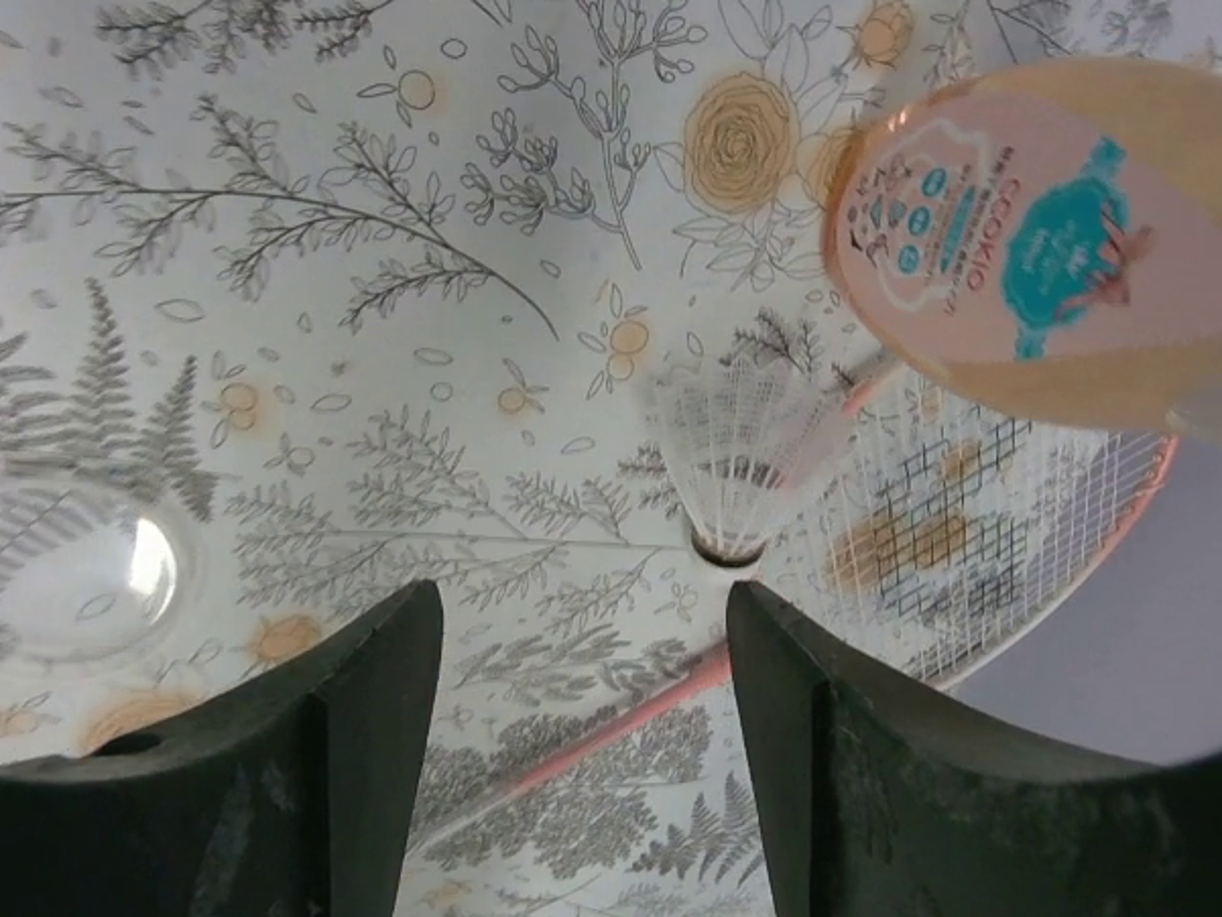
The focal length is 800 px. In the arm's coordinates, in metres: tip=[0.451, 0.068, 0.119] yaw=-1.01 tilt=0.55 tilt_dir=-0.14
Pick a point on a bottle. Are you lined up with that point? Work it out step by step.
Bottle: pixel (1029, 224)
Spot straight below the gripper: (444, 410)
Error right in the picture ≈ 0.130 m
Error up in the picture ≈ 0.058 m
Picture right, in the arm's axes = (cos(yaw), sin(yaw)) = (cos(-1.01), sin(-1.01)) = (0.532, -0.847)
Picture up, in the arm's axes = (-sin(yaw), cos(yaw)) = (0.847, 0.532)
Move = error right * picture right + error up * picture up = 0.130 * (0.532, -0.847) + 0.058 * (0.847, 0.532) = (0.118, -0.079) m
New position = tip + move = (0.451, 0.068) + (0.118, -0.079) = (0.569, -0.011) m
Length of the move = sqrt(0.118^2 + (-0.079)^2) = 0.142 m
Lined up (within 0.02 m)? 0.142 >= 0.02, so no
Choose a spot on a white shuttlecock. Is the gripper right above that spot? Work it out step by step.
White shuttlecock: pixel (745, 428)
Spot straight below the gripper: (444, 410)
Error right in the picture ≈ 0.108 m
Error up in the picture ≈ -0.022 m
Picture right, in the arm's axes = (cos(yaw), sin(yaw)) = (cos(-1.01), sin(-1.01)) = (0.532, -0.847)
Picture up, in the arm's axes = (-sin(yaw), cos(yaw)) = (0.847, 0.532)
Move = error right * picture right + error up * picture up = 0.108 * (0.532, -0.847) + (-0.022) * (0.847, 0.532) = (0.039, -0.103) m
New position = tip + move = (0.451, 0.068) + (0.039, -0.103) = (0.490, -0.035) m
Length of the move = sqrt(0.039^2 + (-0.103)^2) = 0.110 m
Lined up (within 0.02 m)? 0.110 >= 0.02, so no
